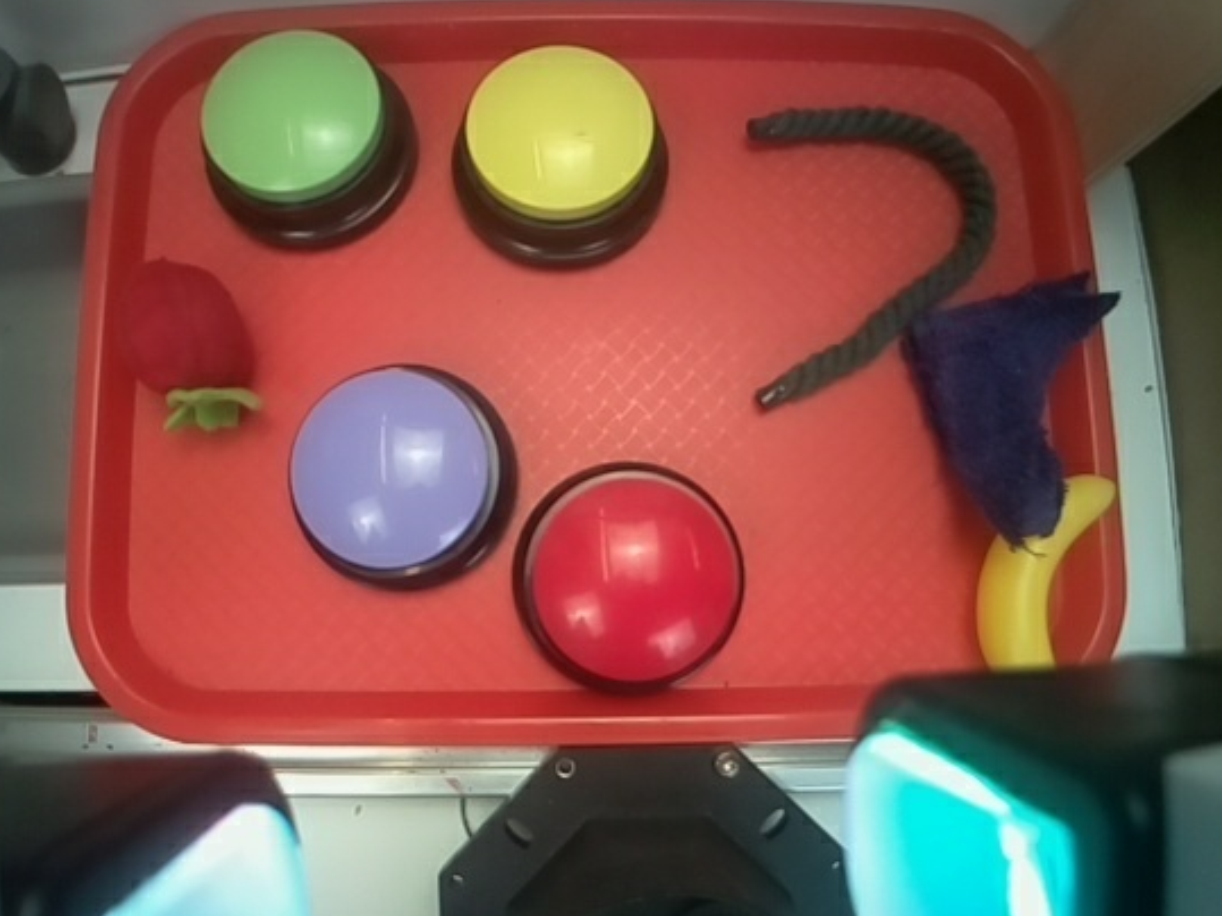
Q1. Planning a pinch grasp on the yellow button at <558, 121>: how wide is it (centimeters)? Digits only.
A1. 7.1

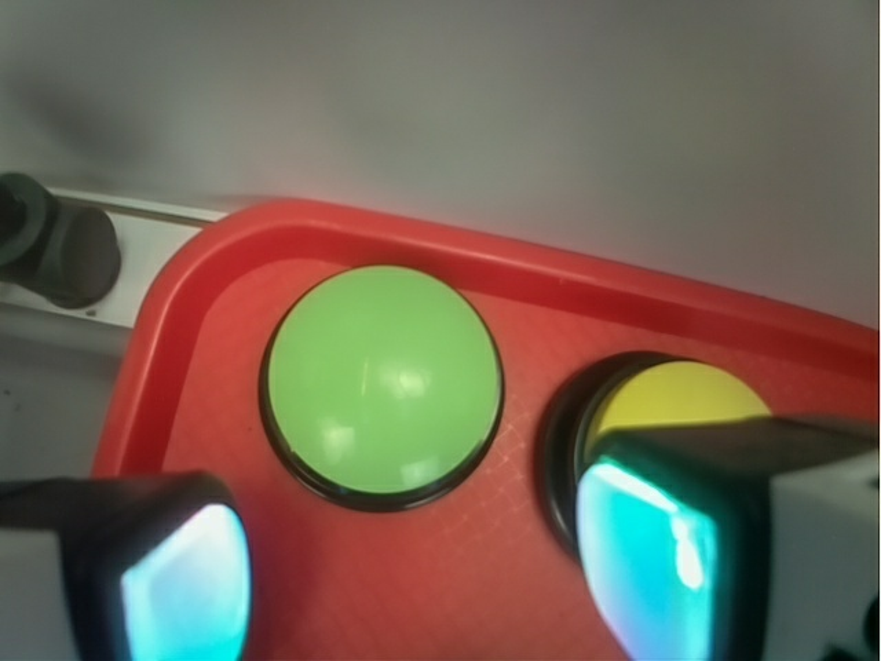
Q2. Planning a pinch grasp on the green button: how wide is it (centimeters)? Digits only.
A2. 7.3

